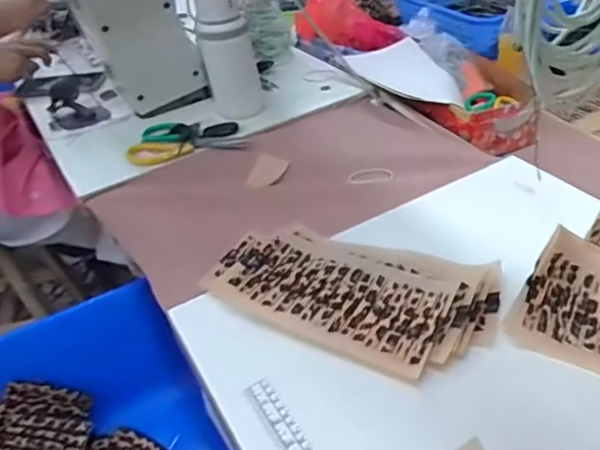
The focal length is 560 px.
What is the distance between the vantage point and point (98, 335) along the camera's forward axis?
2.876ft

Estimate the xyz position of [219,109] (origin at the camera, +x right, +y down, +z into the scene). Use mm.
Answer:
(-139, -208, 1029)

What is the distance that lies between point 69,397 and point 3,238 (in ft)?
1.738

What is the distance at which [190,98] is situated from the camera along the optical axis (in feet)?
3.511

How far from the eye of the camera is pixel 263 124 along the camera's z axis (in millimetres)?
973

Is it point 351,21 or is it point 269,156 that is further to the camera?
point 351,21

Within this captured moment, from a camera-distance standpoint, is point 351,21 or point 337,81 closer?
point 337,81

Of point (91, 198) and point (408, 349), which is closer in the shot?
point (408, 349)

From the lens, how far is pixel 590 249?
21.35 inches

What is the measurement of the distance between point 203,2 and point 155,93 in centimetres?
21.2

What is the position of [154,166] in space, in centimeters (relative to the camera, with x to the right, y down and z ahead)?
(-21.7, -9.2, 91.1)

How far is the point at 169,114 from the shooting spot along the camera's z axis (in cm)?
106.3

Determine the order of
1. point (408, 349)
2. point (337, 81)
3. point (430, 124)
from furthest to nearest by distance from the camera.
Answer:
point (337, 81), point (430, 124), point (408, 349)

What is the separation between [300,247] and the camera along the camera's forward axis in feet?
2.153

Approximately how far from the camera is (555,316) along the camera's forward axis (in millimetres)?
526

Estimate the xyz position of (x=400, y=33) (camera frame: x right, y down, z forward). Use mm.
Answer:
(219, -421, 1183)

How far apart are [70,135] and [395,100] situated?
0.567m

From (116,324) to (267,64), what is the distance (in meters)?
0.565

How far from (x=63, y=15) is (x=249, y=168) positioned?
967mm

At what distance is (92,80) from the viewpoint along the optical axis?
1.165 meters

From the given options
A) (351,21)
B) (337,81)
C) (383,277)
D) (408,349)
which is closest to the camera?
(408,349)

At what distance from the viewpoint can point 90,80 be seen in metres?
1.160

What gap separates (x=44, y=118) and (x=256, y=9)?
0.441m
